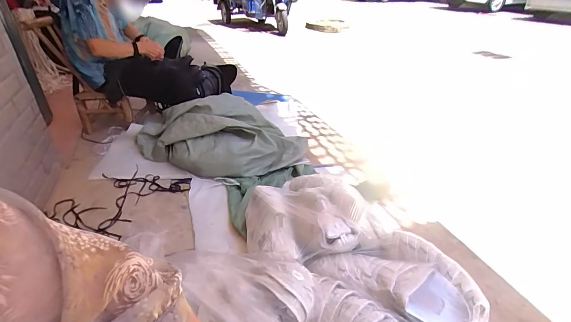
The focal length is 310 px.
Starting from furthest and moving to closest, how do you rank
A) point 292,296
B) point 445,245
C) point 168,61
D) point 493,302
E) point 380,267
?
point 168,61
point 445,245
point 493,302
point 380,267
point 292,296

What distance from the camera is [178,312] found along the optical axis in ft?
0.811

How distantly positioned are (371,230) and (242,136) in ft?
2.420

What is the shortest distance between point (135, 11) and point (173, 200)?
127.4 centimetres

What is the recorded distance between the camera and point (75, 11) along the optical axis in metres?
1.451

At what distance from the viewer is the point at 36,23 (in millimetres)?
1593

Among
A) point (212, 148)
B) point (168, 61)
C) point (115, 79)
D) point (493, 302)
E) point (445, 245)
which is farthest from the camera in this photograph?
point (168, 61)

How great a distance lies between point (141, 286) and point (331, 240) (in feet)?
2.352

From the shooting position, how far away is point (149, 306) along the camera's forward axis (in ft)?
0.755

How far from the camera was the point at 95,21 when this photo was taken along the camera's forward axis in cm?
148.1

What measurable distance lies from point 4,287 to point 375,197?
1.323 meters

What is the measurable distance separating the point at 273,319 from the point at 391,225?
2.474 ft

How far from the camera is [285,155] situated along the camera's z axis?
5.069ft

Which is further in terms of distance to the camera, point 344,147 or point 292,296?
point 344,147

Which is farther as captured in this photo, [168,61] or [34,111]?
[168,61]

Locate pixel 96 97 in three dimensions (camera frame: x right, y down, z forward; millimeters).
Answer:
(-1048, -351, 1722)

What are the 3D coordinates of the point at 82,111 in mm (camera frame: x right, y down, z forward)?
(-1106, -271, 1698)

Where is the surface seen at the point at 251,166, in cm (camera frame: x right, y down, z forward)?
(-15.4, 2.4, 143.3)

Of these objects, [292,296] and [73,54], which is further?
[73,54]

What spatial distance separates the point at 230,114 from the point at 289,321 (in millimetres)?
1101

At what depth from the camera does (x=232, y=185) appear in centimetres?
136.8

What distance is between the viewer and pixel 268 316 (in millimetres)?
684

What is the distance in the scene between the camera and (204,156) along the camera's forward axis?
4.738ft
